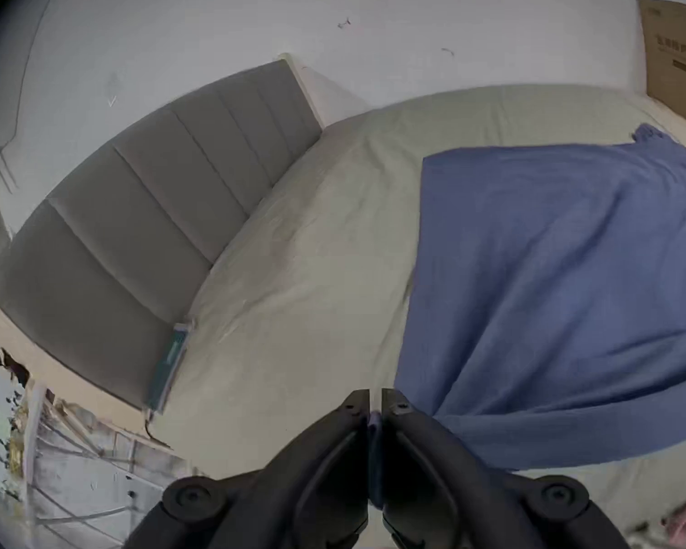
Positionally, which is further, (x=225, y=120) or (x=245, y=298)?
(x=225, y=120)

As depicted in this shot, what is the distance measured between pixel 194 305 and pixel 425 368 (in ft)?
1.406

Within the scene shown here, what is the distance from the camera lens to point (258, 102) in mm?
645

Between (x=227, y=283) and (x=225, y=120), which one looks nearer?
(x=227, y=283)

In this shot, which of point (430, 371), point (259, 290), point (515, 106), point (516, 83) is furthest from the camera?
point (516, 83)

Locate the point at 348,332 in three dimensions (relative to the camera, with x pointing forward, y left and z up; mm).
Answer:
(246, -5, -56)

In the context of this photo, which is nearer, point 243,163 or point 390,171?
point 390,171

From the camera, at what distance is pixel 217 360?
0.306 metres

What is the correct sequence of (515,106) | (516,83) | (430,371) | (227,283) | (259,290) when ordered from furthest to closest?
(516,83)
(515,106)
(227,283)
(259,290)
(430,371)

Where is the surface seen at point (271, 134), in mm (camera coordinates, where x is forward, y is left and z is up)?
(695, 224, 419)

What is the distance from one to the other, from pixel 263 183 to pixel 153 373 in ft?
1.727

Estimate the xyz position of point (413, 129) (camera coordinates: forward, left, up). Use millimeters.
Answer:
(557, -163, 360)

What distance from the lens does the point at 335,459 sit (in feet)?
0.211

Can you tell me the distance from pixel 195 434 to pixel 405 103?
1.075 m

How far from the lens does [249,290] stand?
37.7cm

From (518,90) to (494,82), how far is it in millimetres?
170

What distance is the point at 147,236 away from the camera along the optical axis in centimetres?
38.4

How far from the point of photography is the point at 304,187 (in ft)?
1.849

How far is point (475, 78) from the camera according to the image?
70.2 cm

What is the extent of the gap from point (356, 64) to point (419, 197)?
33.13 inches

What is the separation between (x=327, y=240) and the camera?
0.369 m

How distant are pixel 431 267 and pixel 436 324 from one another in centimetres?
6.7

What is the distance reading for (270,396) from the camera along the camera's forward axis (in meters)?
0.234
